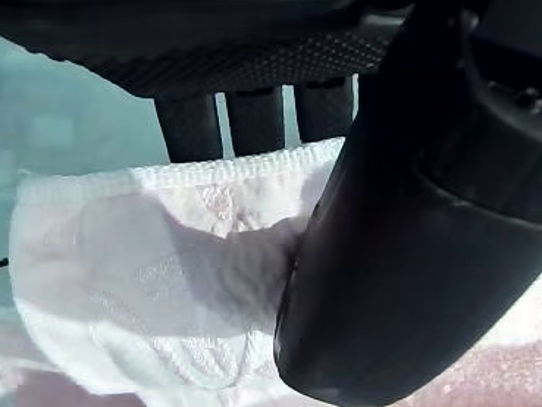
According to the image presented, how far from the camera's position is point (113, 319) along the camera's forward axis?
10.5 centimetres

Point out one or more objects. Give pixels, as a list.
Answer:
- towel (541, 403)

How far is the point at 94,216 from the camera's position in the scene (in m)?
0.10

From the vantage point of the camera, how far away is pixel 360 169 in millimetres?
60

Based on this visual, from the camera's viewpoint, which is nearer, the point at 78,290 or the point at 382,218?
the point at 382,218

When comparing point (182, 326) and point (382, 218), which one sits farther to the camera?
point (182, 326)

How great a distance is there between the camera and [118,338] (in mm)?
107

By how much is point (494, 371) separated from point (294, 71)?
10.2cm

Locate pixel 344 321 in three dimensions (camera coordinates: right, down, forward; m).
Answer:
(0.012, 0.019, 0.071)

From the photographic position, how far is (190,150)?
107mm

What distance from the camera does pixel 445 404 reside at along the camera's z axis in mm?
127

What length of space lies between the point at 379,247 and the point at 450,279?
0.41 inches

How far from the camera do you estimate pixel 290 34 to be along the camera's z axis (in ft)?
0.22

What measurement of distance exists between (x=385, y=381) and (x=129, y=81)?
70mm

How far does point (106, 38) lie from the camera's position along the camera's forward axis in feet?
0.21

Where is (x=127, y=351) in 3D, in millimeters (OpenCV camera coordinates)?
(-34, 36, 108)

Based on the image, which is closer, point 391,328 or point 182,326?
point 391,328

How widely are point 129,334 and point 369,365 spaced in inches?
2.30
